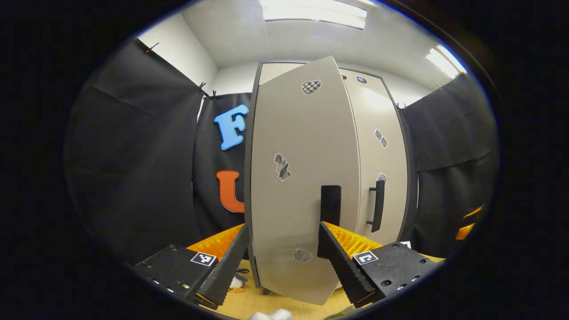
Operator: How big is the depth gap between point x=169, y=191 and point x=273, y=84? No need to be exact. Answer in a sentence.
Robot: Along the optical axis, point x=169, y=191 lies beyond point x=273, y=84 by 217 millimeters.
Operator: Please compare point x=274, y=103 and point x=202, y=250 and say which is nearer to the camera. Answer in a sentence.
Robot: Of point x=274, y=103 and point x=202, y=250, the one in front from the camera's view is point x=202, y=250.
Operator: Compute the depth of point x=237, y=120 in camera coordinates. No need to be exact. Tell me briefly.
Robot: The camera sees point x=237, y=120 at a depth of 872 millimeters.
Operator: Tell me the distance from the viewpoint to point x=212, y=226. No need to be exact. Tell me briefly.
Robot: Point x=212, y=226 sits 783 millimeters from the camera.
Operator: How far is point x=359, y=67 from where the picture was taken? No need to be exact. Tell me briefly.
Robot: Measured from the camera, point x=359, y=67 is 1193 millimeters away.
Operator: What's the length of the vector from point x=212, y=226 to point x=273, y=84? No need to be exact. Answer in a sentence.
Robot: The vector from point x=212, y=226 to point x=273, y=84 has a length of 974 millimeters.
